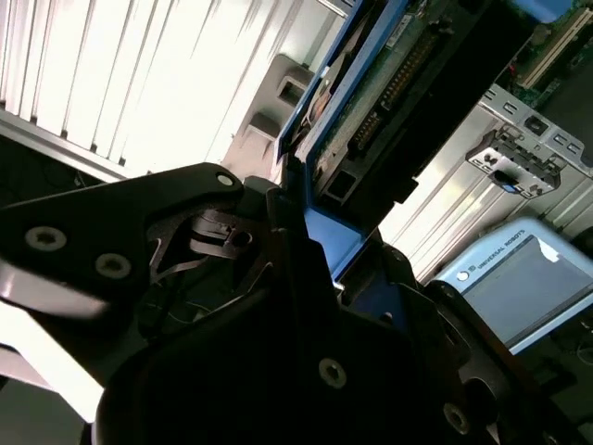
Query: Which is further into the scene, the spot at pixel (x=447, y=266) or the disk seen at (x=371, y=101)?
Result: spot at pixel (x=447, y=266)
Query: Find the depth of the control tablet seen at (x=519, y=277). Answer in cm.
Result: 54.7
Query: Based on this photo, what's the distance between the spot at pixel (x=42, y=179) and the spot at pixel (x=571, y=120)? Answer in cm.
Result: 163.2
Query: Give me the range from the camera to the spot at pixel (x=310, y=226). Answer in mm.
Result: 130
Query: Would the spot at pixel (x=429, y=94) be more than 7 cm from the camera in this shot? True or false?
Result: true
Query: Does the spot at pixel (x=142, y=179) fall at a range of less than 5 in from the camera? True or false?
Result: true
